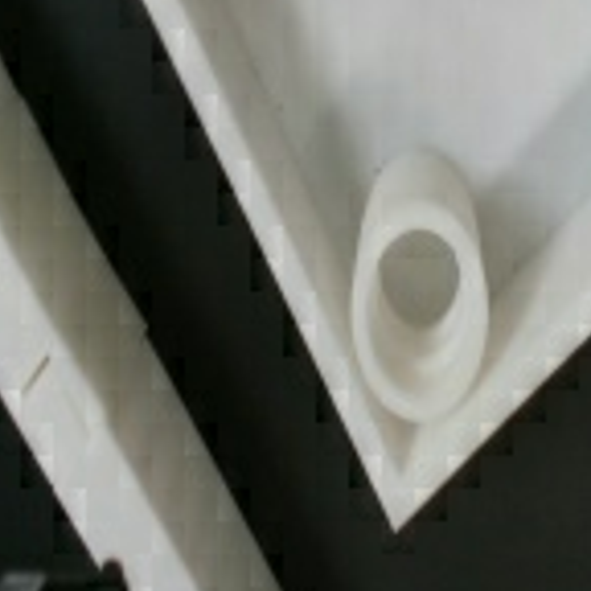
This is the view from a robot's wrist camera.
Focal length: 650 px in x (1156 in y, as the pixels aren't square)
**What's the camera depth reading for the tray at (x=588, y=38)?**
approximately 6.3 inches

**Find the depth of the point at (x=408, y=318).**
approximately 6.9 inches

**The tray at (x=588, y=38) and the round socket at (x=424, y=281): distance?**
approximately 2.2 inches

**what is distance of the round socket at (x=424, y=281) to the camera**
approximately 6.9 inches

**Could you figure out which of the point at (x=531, y=326) and the point at (x=432, y=309) is farther away?**
the point at (x=432, y=309)

**How much more remote from the camera is the point at (x=330, y=490) than the point at (x=576, y=116)?**
approximately 1.3 inches

